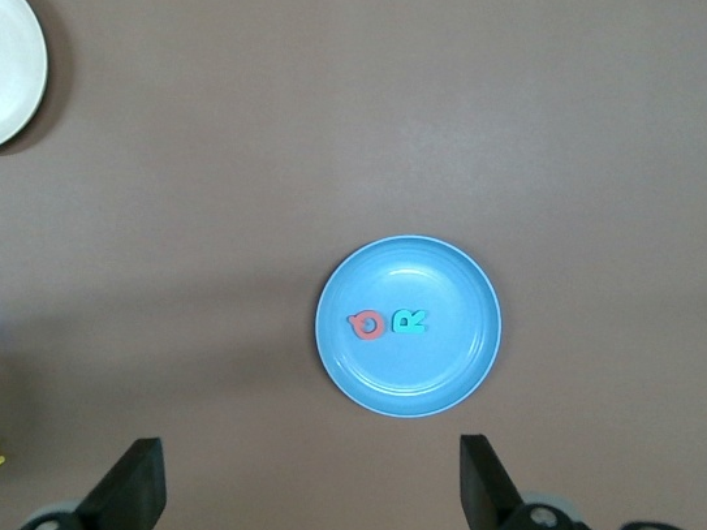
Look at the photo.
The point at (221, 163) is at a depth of 545 mm.
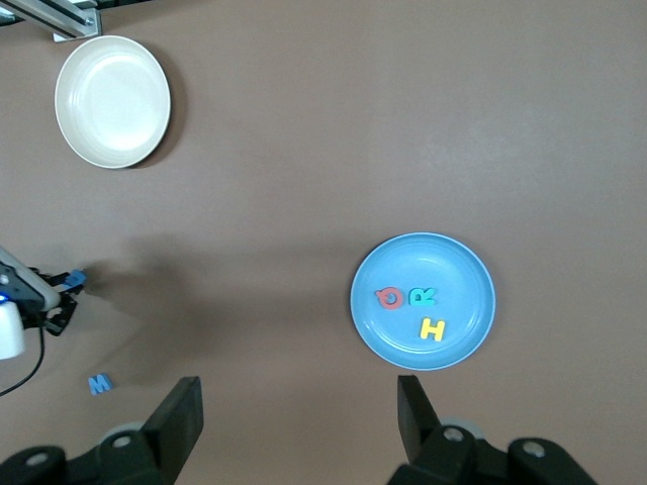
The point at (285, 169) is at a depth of 585 mm.
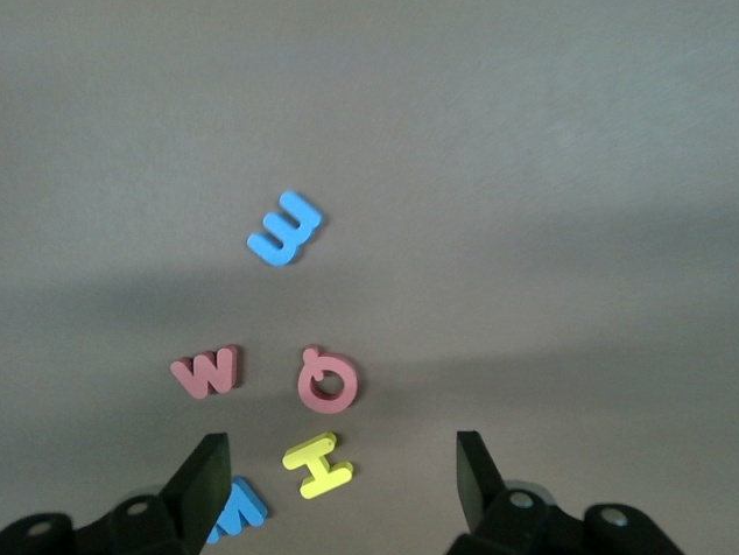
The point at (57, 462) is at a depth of 266 mm.
